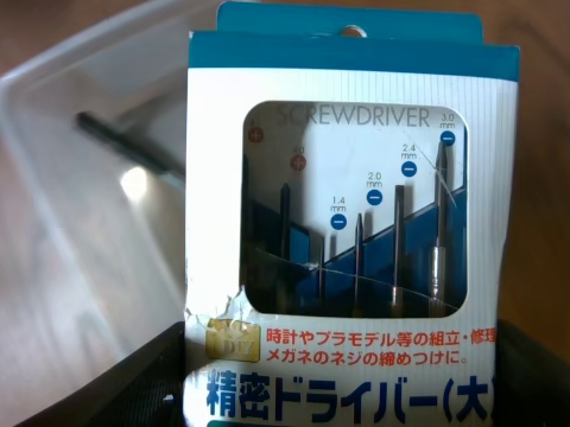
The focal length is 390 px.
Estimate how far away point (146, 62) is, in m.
0.347
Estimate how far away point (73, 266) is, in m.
0.346
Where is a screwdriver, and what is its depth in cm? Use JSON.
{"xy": [441, 165], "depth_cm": 8.7}
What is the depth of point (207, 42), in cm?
8.1
